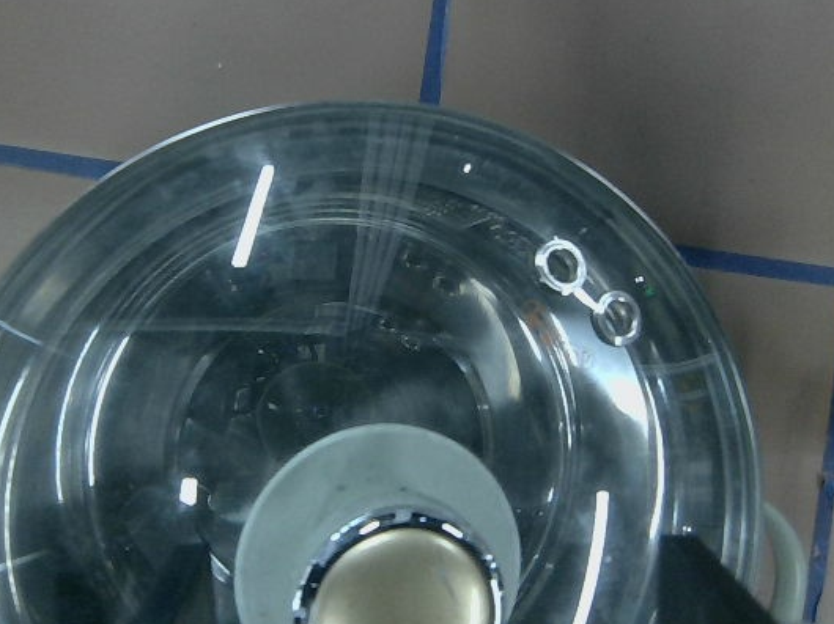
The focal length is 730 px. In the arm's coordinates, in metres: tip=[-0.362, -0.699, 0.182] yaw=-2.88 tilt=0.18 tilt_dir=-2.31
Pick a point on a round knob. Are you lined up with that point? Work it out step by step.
Round knob: pixel (403, 602)
Going straight down, the gripper lands at: (430, 555)
Gap right in the image: about -0.007 m
Gap up in the image: about -0.004 m
Image right, in the arm's axes = (cos(yaw), sin(yaw)) = (cos(-2.88), sin(-2.88)) = (-0.966, -0.259)
Image up, in the arm's axes = (-sin(yaw), cos(yaw)) = (0.259, -0.966)
Move = gap right * image right + gap up * image up = -0.007 * (-0.966, -0.259) + (-0.004) * (0.259, -0.966) = (0.006, 0.006) m
Target = tip + move = (-0.362, -0.699) + (0.006, 0.006) = (-0.356, -0.693) m
Distance to move = sqrt(0.006^2 + 0.006^2) = 0.008 m
Lined up (within 0.02 m)? 0.008 < 0.02, so yes
